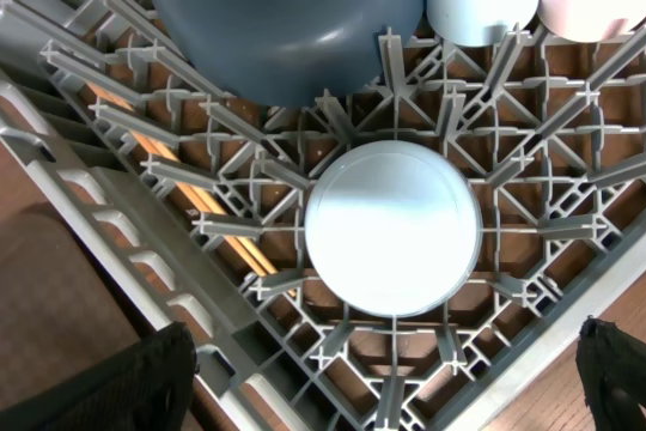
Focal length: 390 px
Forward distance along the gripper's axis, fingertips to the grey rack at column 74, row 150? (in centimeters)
20.8
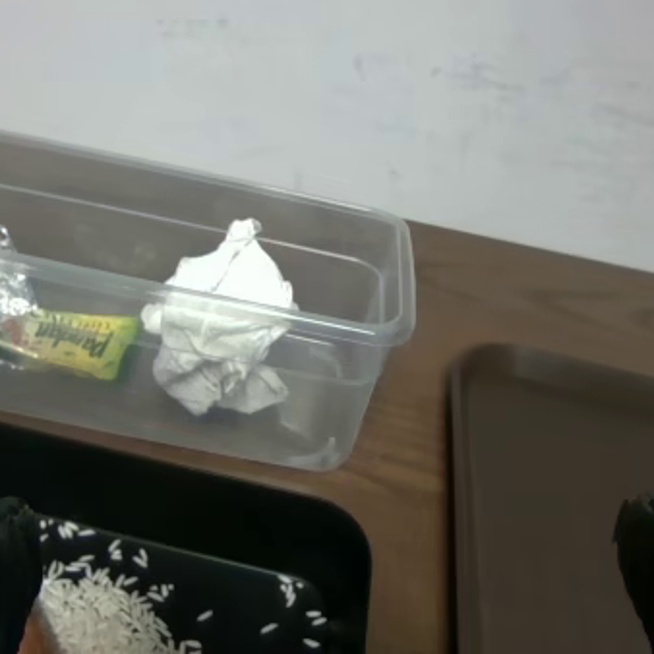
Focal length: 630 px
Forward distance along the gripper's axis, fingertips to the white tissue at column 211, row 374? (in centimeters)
17.2
